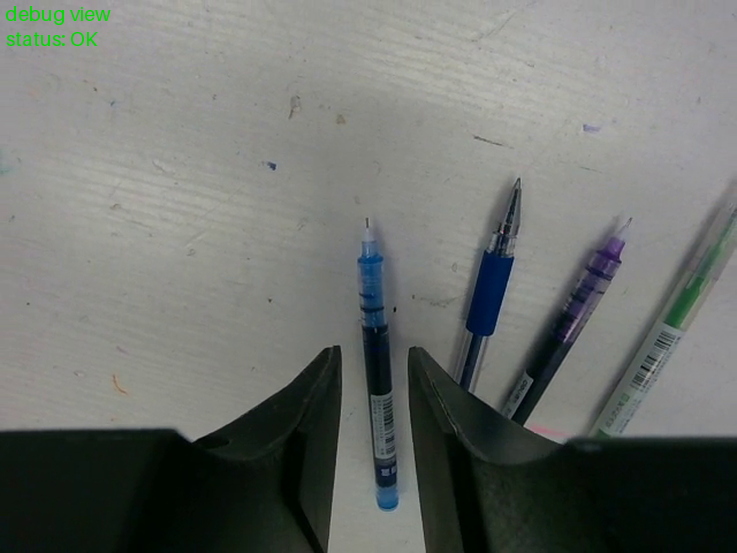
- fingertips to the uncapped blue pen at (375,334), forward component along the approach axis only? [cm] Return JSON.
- {"answer_cm": 0.8}
